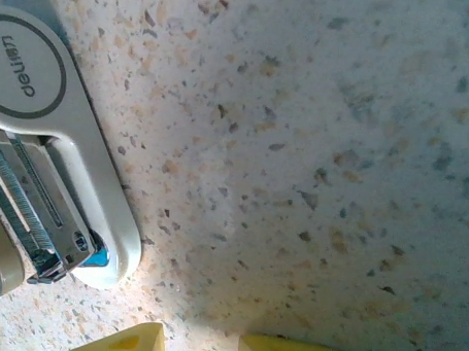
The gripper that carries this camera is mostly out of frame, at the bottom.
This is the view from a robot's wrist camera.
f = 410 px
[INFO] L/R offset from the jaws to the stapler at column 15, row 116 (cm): 3.8 left
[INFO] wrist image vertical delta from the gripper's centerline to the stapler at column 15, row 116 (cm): 5.1 up
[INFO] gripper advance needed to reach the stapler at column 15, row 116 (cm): 0.9
